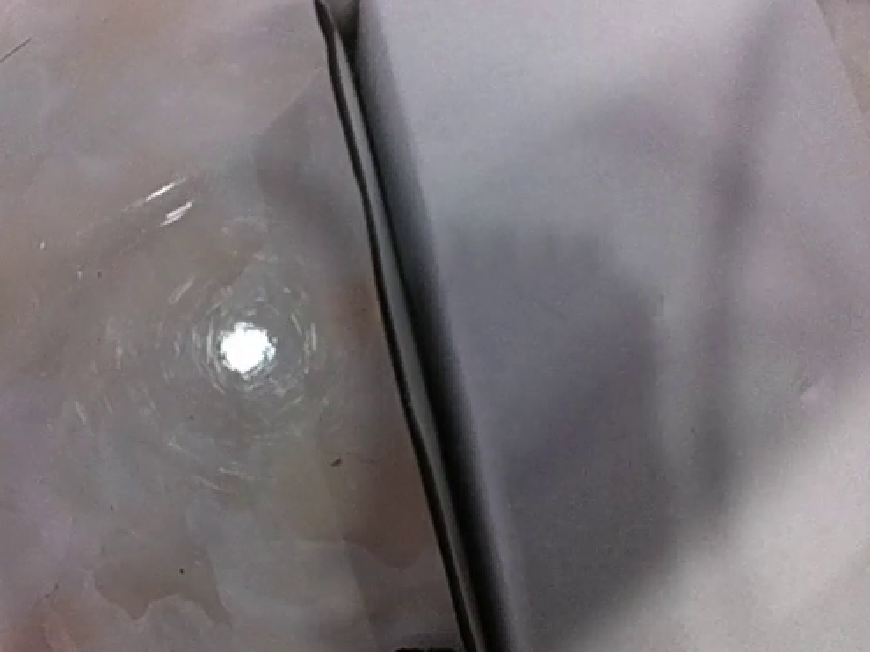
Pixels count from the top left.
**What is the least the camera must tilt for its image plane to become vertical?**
82 degrees

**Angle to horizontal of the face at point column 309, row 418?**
0 degrees

